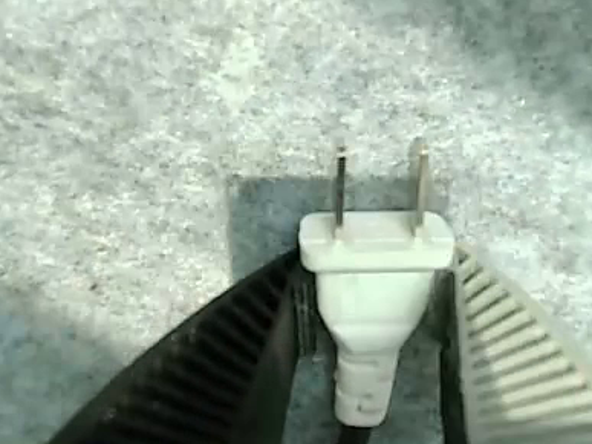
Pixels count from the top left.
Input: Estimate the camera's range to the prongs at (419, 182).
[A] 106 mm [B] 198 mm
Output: A
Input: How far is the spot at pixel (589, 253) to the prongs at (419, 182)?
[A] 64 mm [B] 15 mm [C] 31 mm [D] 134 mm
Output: C
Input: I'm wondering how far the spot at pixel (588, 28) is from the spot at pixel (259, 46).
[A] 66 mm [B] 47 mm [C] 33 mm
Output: B
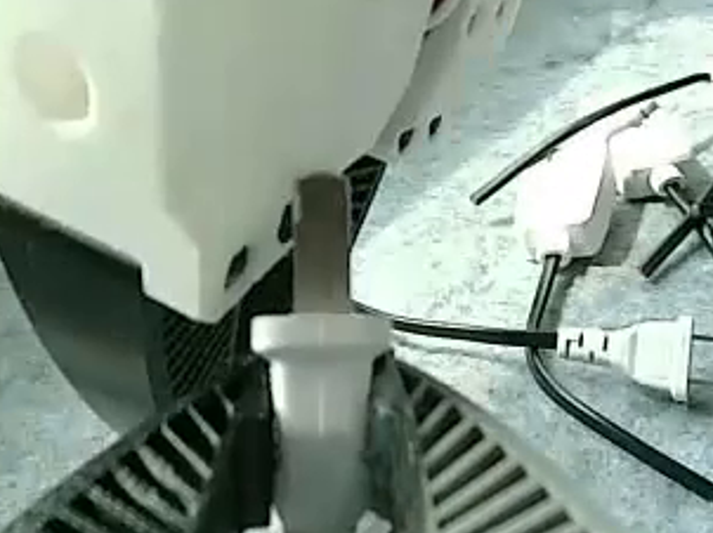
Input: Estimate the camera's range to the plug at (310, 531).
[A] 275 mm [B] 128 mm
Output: B
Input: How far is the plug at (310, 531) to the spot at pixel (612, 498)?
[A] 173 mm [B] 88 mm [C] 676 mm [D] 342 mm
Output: A
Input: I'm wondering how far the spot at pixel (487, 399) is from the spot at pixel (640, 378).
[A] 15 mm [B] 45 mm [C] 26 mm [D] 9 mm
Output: B
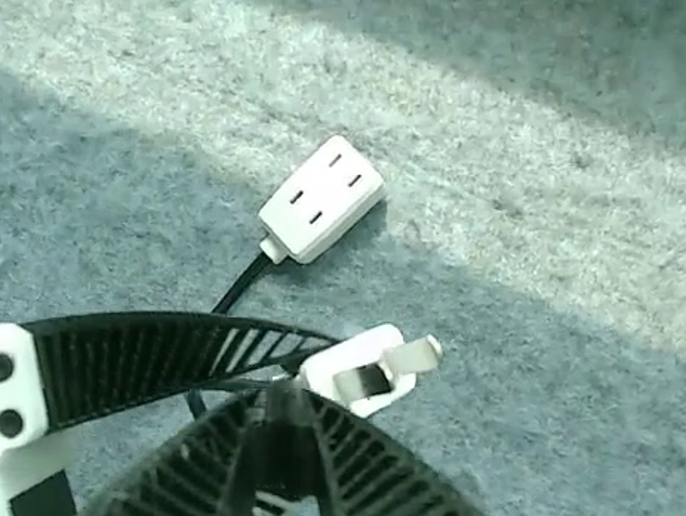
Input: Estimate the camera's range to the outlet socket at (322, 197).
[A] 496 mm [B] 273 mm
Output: B
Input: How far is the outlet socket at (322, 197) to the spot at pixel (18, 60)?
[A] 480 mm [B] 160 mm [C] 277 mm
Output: B
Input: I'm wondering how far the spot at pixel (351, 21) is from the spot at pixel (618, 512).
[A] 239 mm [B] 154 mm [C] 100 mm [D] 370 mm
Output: A
